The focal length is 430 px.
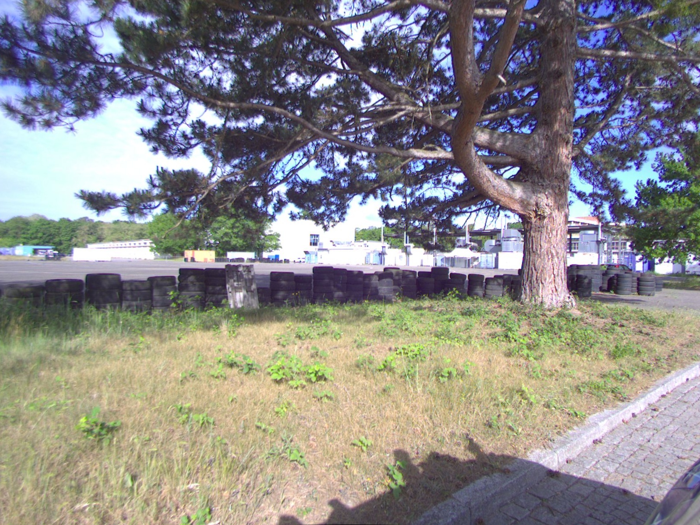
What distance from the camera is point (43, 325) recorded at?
6786mm

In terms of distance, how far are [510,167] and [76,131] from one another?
1016cm

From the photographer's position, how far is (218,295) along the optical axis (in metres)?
10.5

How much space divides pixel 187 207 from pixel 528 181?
7.09 meters

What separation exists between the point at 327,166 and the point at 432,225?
4.89m

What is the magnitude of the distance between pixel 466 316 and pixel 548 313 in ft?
5.54

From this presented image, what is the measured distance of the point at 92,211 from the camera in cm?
730

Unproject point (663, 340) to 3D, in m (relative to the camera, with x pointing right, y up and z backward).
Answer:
(5.21, -1.24, -7.22)

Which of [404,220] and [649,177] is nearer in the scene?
[404,220]

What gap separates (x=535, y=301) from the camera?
952 centimetres

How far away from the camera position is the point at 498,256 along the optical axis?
2989 inches

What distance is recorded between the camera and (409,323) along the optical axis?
7.15 meters

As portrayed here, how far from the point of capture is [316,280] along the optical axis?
41.6ft

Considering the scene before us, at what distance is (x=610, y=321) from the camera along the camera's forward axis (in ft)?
25.7

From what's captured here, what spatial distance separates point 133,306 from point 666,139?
679 inches

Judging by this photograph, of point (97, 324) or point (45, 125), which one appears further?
point (97, 324)

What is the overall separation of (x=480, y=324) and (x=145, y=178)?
6.67 meters

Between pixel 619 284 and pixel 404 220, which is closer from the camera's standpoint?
pixel 404 220

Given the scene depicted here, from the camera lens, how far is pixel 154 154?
7.68 m

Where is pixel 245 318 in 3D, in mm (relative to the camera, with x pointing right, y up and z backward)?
(-1839, -943, -7656)

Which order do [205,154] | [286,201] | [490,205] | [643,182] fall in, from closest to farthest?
[205,154], [286,201], [490,205], [643,182]

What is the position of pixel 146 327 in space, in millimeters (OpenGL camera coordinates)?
(-3232, -997, -6911)

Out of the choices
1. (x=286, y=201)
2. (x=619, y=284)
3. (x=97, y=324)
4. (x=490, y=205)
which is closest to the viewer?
(x=97, y=324)
